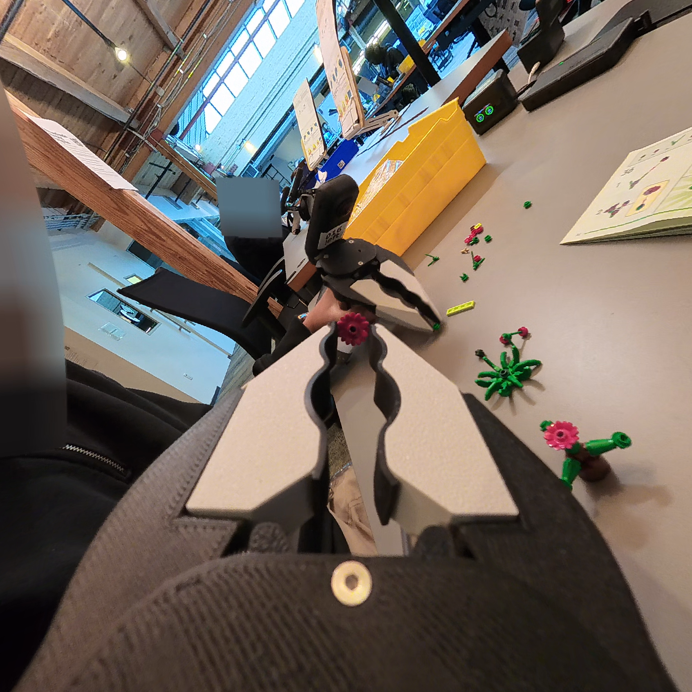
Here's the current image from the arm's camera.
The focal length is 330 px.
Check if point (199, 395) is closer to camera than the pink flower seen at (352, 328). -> no
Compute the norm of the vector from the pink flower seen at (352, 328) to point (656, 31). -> Close to 0.554 m.
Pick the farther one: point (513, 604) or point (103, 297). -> Point (103, 297) sits farther back.
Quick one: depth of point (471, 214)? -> Looks like 0.460 m.
